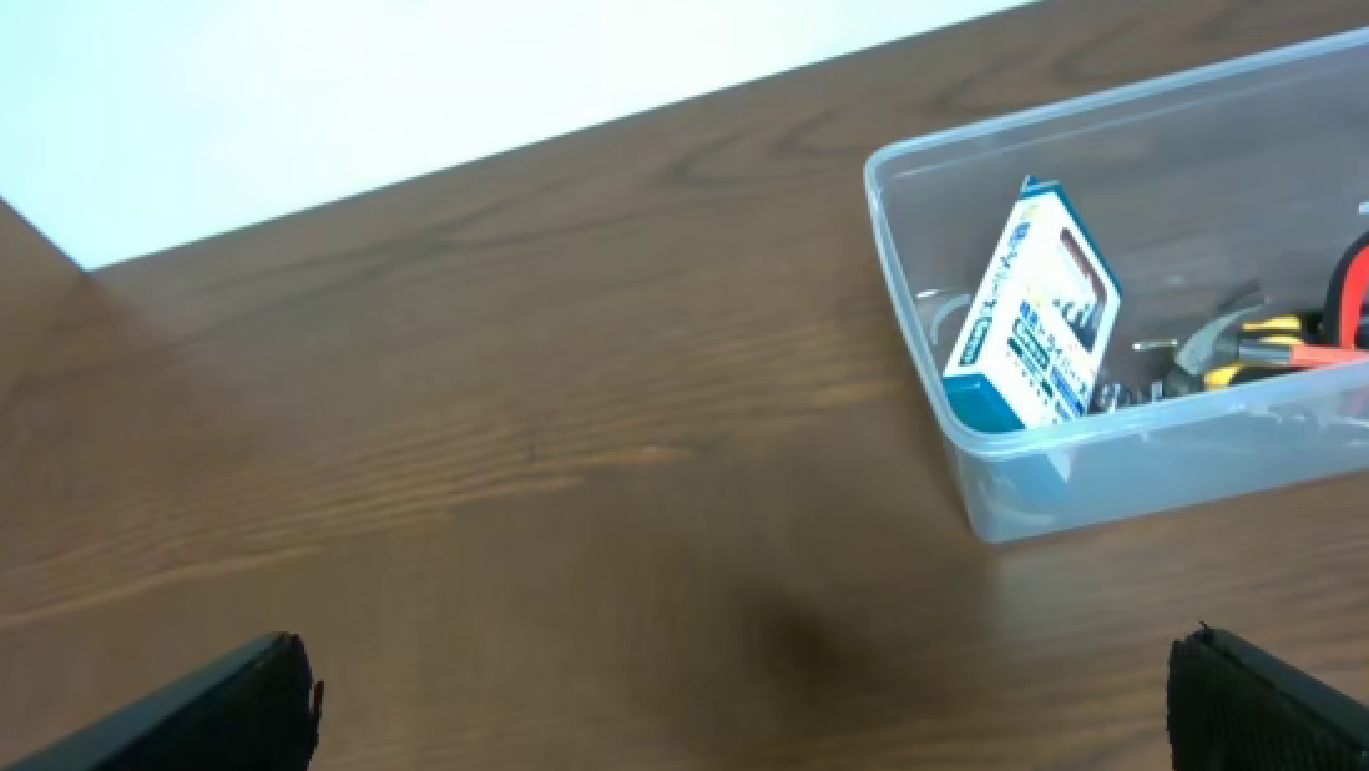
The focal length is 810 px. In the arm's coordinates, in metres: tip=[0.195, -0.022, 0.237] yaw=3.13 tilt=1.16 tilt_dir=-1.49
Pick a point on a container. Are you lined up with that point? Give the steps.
Container: pixel (1163, 475)
Where the gripper would land if lowered vertically: below the picture
Offset right in the picture ~ 0.120 m
Offset up in the picture ~ 0.145 m
Picture right, in the arm's axes = (cos(yaw), sin(yaw)) = (cos(3.13), sin(3.13)) = (-1.000, 0.012)
Picture up, in the arm's axes = (-sin(yaw), cos(yaw)) = (-0.012, -1.000)
Move = offset right * picture right + offset up * picture up = 0.120 * (-1.000, 0.012) + 0.145 * (-0.012, -1.000) = (-0.122, -0.144) m
Goal = tip + move = (0.195, -0.022) + (-0.122, -0.144) = (0.073, -0.166) m
Distance to move = sqrt((-0.122)**2 + (-0.144)**2) = 0.189 m
Lined up (within 0.02 m)? 0.189 >= 0.02, so no
